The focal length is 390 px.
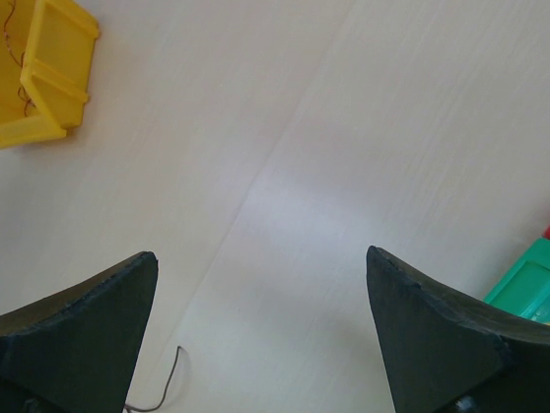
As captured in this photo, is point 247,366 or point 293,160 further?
point 293,160

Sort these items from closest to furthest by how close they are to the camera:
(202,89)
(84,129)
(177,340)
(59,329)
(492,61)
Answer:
(59,329), (492,61), (177,340), (202,89), (84,129)

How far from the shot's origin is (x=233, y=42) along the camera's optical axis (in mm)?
389

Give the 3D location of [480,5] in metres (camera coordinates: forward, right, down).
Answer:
(0.294, 0.157, -0.153)

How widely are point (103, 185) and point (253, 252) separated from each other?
20.0 centimetres

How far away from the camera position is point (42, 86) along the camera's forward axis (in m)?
0.398

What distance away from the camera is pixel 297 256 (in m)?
0.305

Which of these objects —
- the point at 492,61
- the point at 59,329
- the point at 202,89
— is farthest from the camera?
the point at 202,89

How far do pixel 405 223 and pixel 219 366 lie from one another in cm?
18.3

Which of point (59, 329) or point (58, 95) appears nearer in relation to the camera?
point (59, 329)

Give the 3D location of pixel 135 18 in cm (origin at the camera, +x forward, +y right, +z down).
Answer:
(46.6, -16.8, -22.7)

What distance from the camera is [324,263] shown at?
295 mm

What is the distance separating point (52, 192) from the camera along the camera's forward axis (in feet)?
1.470

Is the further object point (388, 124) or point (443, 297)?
point (388, 124)

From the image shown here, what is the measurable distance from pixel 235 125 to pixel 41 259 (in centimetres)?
26.7

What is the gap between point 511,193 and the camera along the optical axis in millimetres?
255

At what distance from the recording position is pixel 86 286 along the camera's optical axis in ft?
0.345

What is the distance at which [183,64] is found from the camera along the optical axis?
1.349 ft

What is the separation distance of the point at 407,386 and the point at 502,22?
0.950 feet

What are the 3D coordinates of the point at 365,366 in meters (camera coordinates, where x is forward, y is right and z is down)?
(0.265, 0.062, 0.109)

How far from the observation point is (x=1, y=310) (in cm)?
43.4

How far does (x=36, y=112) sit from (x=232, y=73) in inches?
11.23

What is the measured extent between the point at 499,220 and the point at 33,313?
0.860 ft
